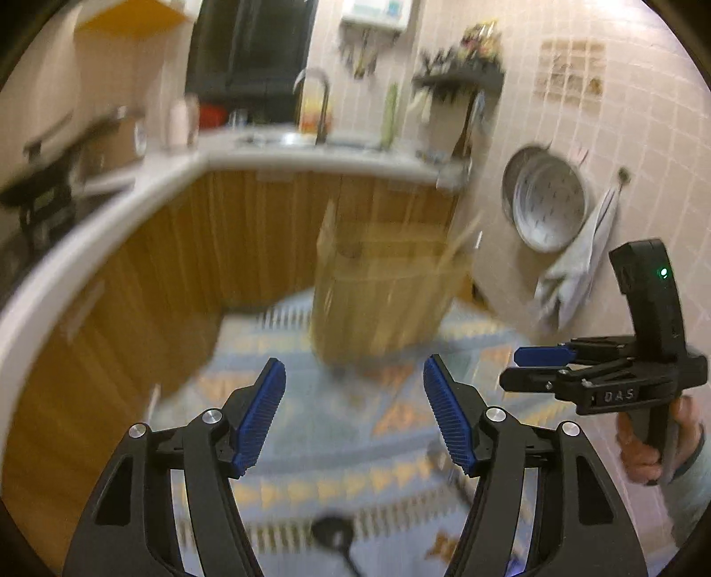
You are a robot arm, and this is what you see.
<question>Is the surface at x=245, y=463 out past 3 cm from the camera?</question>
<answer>yes</answer>
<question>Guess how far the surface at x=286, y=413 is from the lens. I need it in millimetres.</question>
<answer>~271 mm</answer>
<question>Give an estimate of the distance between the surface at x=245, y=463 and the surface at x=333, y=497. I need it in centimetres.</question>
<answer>~20.0 cm</answer>
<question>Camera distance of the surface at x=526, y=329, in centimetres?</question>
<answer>~71.6 cm</answer>
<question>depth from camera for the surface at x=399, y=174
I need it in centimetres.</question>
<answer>~98.4 cm</answer>
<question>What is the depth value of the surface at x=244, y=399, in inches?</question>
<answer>~3.5 in</answer>
